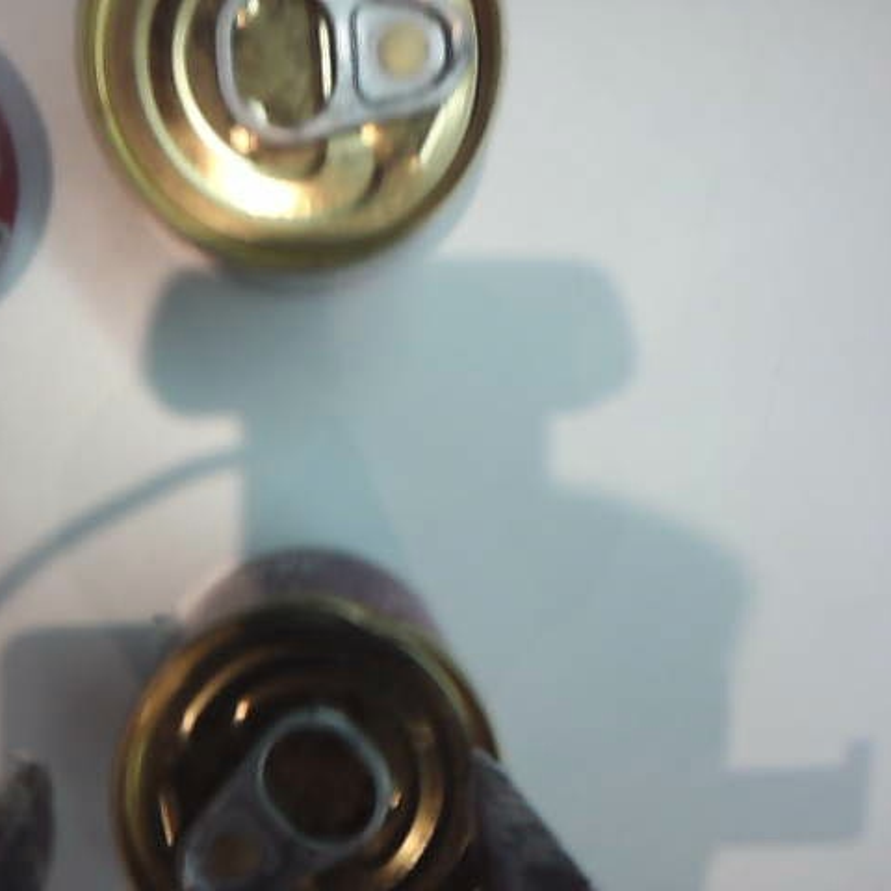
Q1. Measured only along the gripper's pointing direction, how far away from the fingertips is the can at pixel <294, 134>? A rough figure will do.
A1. About 2 inches

